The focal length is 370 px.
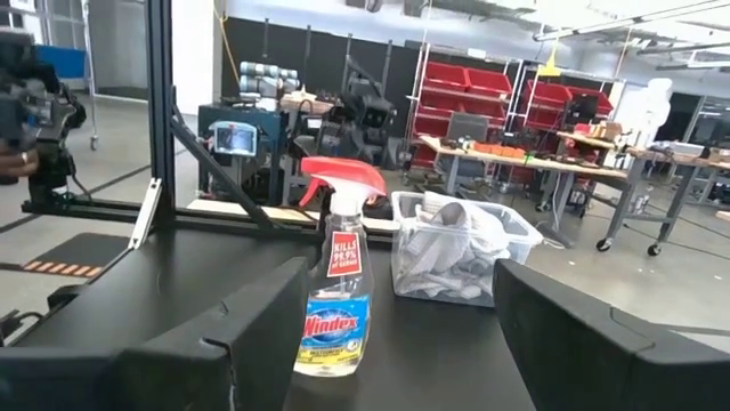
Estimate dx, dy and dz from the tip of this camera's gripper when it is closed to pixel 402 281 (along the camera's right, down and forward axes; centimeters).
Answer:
(5.3, 11.4, 55.2)

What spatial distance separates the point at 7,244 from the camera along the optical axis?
226.6 centimetres

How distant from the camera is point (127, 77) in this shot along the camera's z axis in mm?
4750

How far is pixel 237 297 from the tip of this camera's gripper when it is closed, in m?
0.050

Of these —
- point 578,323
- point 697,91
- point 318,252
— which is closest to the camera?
point 578,323

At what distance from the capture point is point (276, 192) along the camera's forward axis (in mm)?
3227

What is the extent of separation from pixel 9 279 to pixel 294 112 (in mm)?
2051

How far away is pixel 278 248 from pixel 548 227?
3749 mm

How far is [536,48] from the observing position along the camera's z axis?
4.862m

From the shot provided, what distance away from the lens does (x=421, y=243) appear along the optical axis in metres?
0.628

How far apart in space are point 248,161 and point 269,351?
3.223 metres

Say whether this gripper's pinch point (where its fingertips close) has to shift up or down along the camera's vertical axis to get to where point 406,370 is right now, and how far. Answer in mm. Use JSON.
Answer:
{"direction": "down", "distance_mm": 200}

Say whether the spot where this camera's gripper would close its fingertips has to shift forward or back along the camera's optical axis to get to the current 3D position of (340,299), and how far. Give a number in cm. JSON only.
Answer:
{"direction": "forward", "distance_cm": 31.2}

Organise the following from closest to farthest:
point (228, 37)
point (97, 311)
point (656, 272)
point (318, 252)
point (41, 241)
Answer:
point (97, 311), point (318, 252), point (41, 241), point (656, 272), point (228, 37)

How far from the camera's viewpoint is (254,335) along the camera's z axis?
67 mm

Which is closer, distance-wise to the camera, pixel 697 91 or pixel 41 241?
pixel 41 241

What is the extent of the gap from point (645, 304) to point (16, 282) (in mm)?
3922

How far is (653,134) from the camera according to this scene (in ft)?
11.236

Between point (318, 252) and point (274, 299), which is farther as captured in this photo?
point (318, 252)

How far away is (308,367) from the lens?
448mm

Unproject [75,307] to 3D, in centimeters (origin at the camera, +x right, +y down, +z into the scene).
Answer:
(-40.6, 13.9, 50.8)

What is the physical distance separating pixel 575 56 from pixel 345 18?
3.154 metres

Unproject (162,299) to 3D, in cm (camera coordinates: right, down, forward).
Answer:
(-31.1, 14.0, 55.7)

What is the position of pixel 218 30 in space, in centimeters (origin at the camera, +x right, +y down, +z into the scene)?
(-172.8, -206.4, 425.8)

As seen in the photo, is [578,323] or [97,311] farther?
[97,311]

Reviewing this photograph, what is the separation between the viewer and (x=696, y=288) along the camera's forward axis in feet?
9.826

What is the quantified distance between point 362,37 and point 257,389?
5.078m
